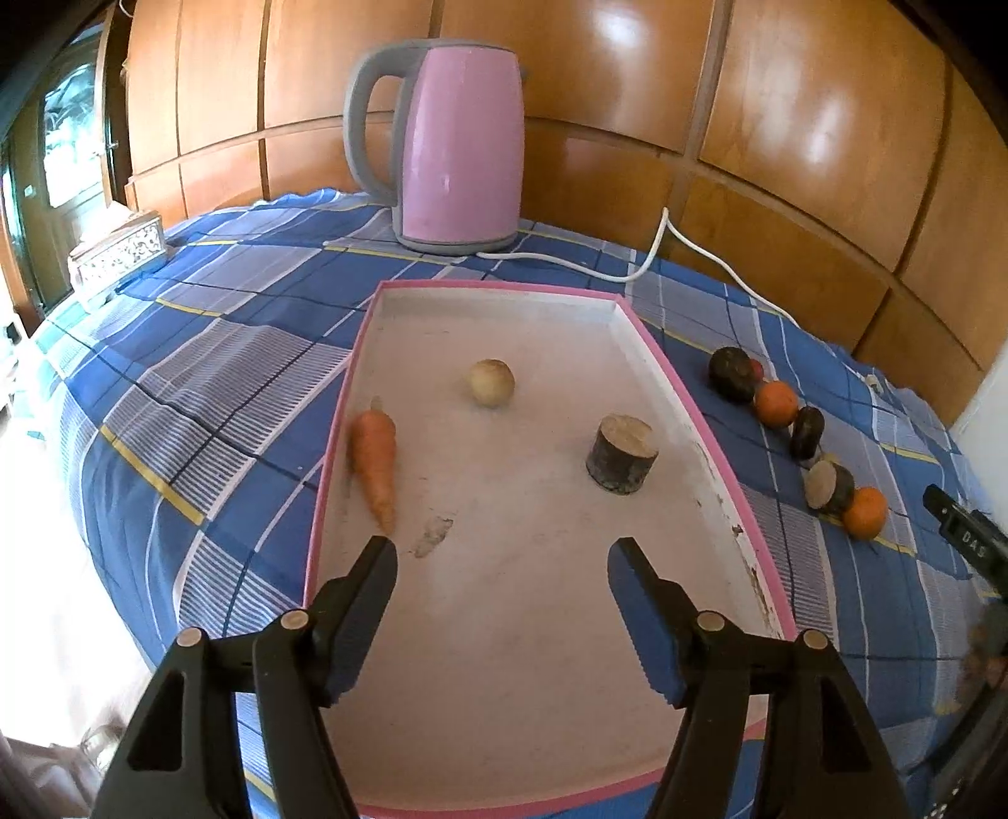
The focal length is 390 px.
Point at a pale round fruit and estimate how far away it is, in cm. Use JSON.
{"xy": [491, 379], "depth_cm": 21.2}
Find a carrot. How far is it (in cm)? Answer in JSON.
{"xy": [372, 430], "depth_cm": 17.5}
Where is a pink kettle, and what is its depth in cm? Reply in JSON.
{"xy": [453, 197], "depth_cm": 33.4}
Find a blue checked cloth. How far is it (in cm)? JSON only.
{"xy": [187, 402], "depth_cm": 20.1}
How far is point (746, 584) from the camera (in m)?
0.149
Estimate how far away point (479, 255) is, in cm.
38.0
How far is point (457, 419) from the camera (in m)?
0.215
